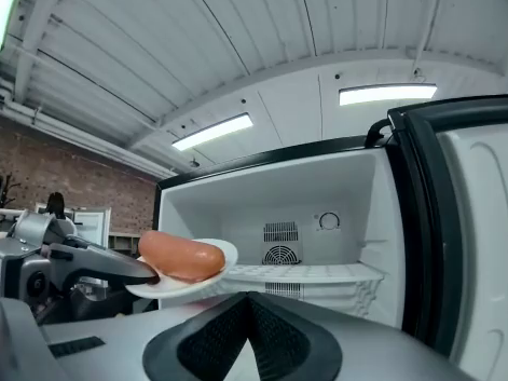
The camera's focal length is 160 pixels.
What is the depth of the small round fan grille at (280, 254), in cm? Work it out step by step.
Actual size: about 7.2 cm
Edge pixels: (265, 255), (294, 254)
Apparent size = sqrt((294 - 265)^2 + (255 - 254)^2) = 29 px
Depth = focal length * actual size / apparent size = 160 * 7.2 / 29 = 39.7 cm
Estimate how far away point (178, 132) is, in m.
2.261
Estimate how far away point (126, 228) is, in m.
2.262
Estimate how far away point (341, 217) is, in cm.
34.6
